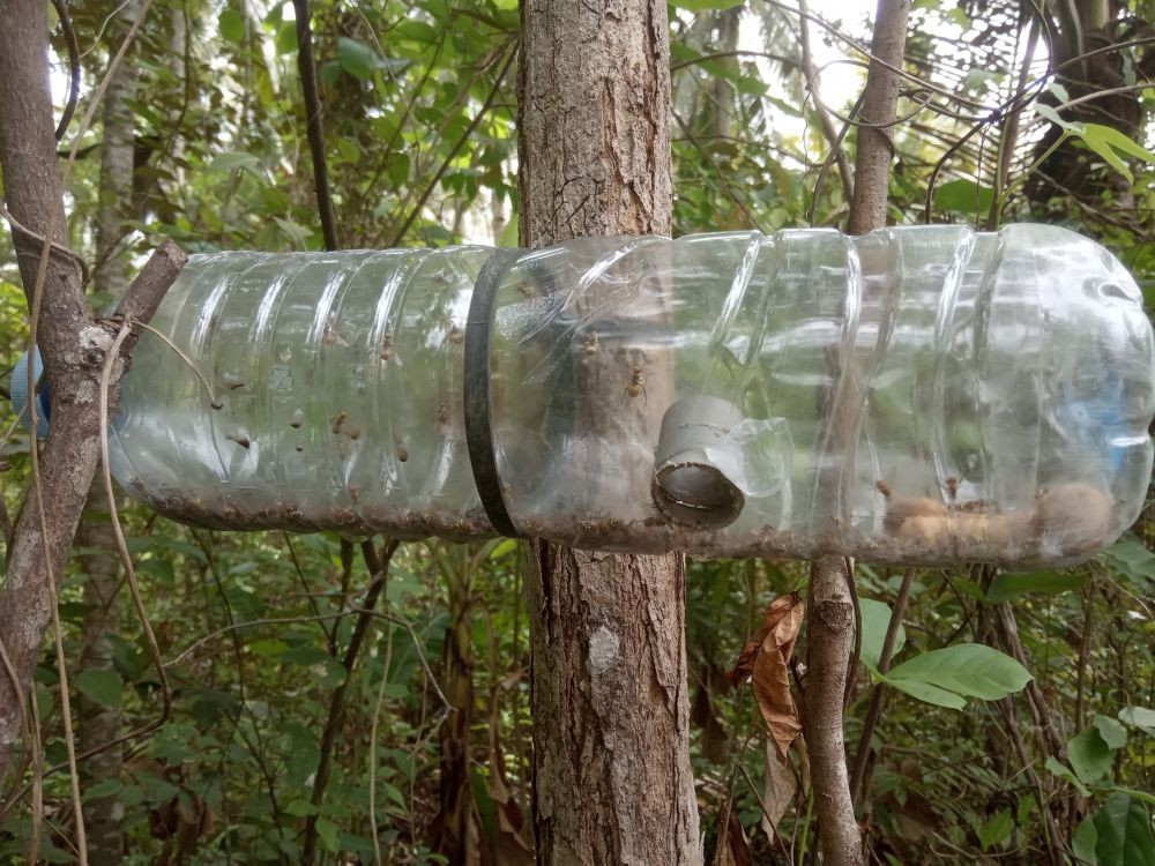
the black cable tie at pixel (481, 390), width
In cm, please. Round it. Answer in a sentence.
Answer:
A grasp on the black cable tie at pixel (481, 390) requires a jaw opening of about 1 cm.
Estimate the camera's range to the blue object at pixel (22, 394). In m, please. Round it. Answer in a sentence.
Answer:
The blue object at pixel (22, 394) is at a depth of 0.61 m.
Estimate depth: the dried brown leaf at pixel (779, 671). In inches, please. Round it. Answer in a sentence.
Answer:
From the viewpoint of this photo, the dried brown leaf at pixel (779, 671) is 27 in away.
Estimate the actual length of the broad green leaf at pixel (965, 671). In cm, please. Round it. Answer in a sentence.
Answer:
The longest visible dimension of the broad green leaf at pixel (965, 671) is 9 cm.
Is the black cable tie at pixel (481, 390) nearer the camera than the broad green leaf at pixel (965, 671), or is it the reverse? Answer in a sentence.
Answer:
For the black cable tie at pixel (481, 390) versus the broad green leaf at pixel (965, 671), closer to the camera is the black cable tie.
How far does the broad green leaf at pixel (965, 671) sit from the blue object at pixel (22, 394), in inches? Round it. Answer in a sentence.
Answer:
As the crow flies, the blue object at pixel (22, 394) to the broad green leaf at pixel (965, 671) is 22 in.
